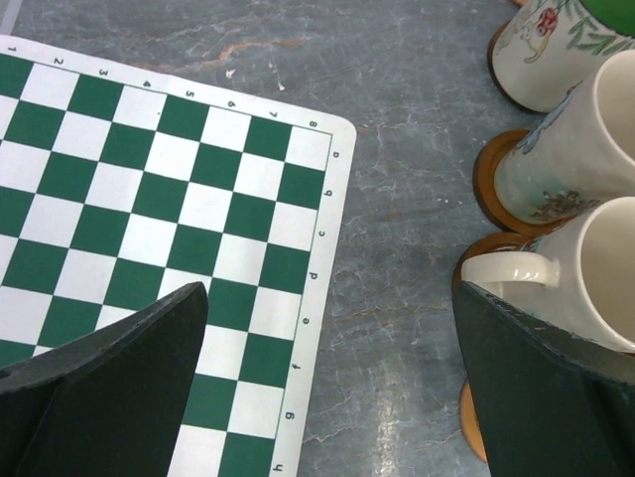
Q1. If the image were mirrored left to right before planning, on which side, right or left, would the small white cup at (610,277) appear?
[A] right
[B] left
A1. B

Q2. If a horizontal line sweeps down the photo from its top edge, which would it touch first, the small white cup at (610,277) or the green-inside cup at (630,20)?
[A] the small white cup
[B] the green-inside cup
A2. B

